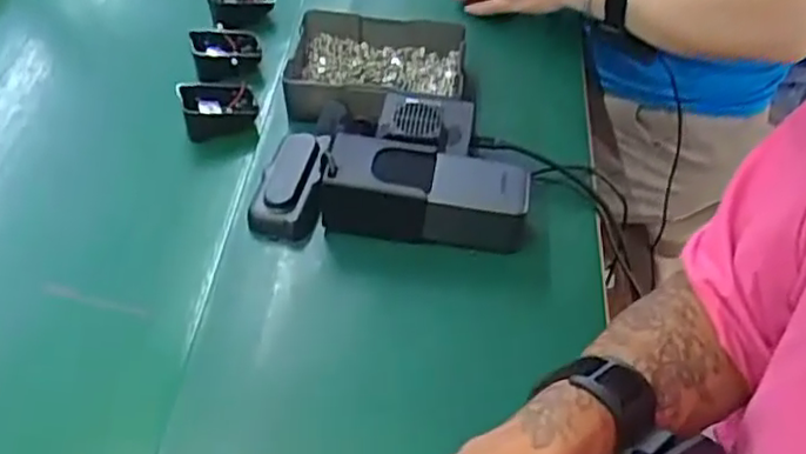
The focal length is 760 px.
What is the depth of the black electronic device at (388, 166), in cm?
62.3
